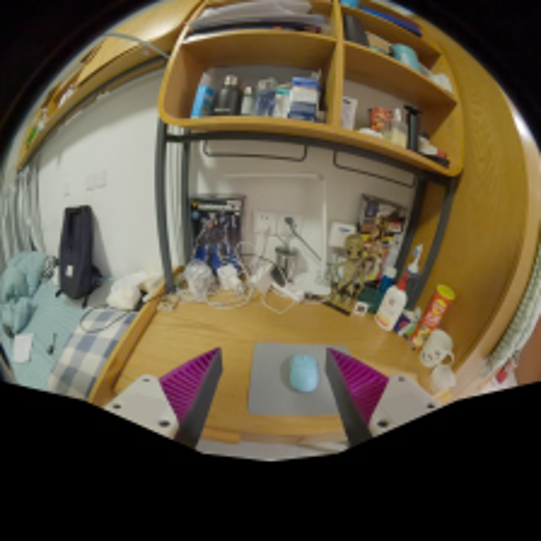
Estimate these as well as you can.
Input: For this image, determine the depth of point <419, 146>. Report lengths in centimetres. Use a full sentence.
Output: Seen from the camera, point <419, 146> lies at a depth of 44 centimetres.
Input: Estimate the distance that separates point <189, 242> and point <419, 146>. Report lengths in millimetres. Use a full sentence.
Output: The distance from point <189, 242> to point <419, 146> is 872 millimetres.
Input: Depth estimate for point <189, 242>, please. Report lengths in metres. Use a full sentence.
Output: Point <189, 242> lies at roughly 0.75 metres from the camera.
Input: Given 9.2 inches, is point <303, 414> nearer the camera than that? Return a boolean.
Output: False
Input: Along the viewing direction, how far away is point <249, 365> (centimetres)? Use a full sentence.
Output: The camera is separated from point <249, 365> by 48 centimetres.
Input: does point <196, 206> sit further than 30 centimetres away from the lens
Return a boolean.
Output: True
